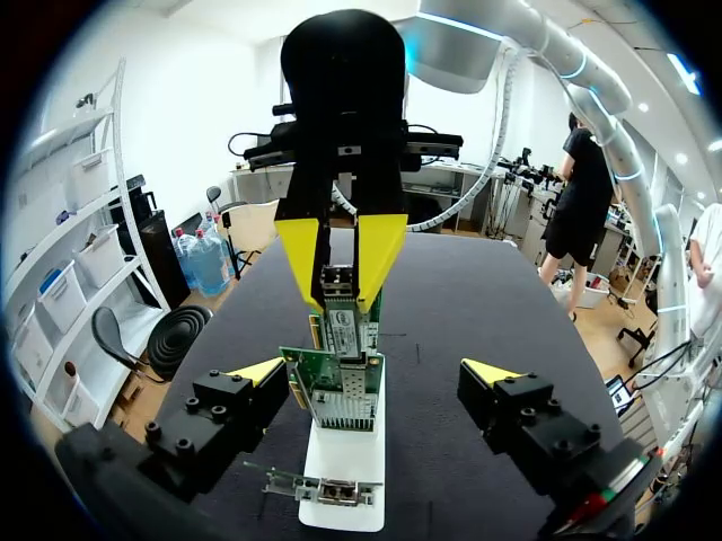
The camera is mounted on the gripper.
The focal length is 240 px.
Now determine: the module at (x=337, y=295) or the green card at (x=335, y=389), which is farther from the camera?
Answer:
green card
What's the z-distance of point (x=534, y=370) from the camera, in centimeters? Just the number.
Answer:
27.5
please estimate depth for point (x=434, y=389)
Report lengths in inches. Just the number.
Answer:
10.5
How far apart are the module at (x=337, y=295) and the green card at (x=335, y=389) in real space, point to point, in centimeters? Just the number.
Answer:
8.7
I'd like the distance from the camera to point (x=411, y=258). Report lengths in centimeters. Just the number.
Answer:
53.5
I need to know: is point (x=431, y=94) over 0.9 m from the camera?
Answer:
yep
